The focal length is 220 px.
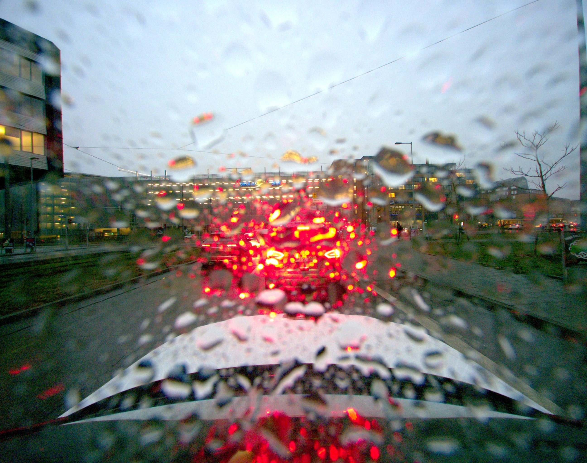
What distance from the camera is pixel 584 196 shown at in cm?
499

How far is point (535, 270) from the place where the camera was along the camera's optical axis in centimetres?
626

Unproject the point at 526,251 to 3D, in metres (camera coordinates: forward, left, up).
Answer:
(10.22, -10.64, -0.98)

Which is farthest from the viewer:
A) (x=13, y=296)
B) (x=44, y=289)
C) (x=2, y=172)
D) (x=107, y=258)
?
(x=2, y=172)

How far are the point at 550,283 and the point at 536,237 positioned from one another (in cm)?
490

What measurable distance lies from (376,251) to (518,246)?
8.07 m

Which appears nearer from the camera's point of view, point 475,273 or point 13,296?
point 13,296

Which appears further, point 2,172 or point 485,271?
point 2,172

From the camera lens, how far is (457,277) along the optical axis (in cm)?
626

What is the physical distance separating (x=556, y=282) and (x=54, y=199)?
12126 cm

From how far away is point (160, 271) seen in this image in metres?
8.18

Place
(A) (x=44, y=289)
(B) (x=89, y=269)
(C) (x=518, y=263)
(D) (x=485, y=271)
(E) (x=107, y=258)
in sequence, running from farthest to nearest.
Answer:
(E) (x=107, y=258), (B) (x=89, y=269), (C) (x=518, y=263), (D) (x=485, y=271), (A) (x=44, y=289)

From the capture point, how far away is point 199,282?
974cm

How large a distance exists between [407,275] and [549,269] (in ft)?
12.3

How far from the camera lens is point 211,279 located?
31.6ft

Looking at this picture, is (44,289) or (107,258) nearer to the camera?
(44,289)

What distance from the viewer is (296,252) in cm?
483

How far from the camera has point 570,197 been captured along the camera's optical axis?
16.6ft

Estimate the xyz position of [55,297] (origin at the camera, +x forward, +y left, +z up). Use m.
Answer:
(5.02, 5.53, -1.53)

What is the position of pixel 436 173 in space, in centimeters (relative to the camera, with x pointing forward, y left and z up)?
(1474, -930, 377)

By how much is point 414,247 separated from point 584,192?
9496mm

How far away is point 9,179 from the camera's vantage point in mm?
18986

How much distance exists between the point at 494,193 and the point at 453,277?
35.8m
